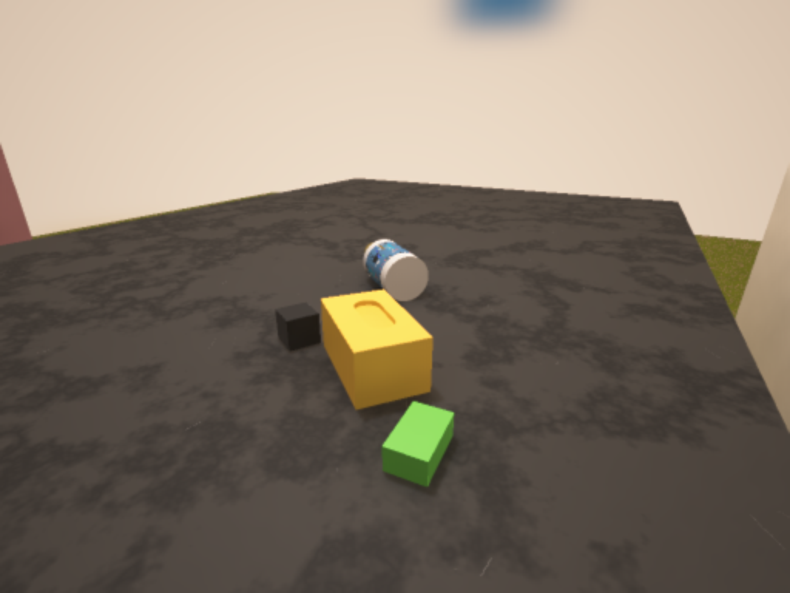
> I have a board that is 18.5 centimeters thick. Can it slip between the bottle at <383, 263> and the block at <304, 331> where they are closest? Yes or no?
No
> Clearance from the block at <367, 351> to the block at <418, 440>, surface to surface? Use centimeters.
3.0 centimeters
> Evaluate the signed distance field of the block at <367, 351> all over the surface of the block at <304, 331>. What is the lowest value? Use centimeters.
0.7 centimeters
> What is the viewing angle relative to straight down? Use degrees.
68 deg
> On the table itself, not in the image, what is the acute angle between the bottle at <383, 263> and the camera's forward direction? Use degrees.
22 deg
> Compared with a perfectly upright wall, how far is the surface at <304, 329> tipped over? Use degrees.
0 deg
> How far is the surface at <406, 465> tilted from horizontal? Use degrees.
90 deg
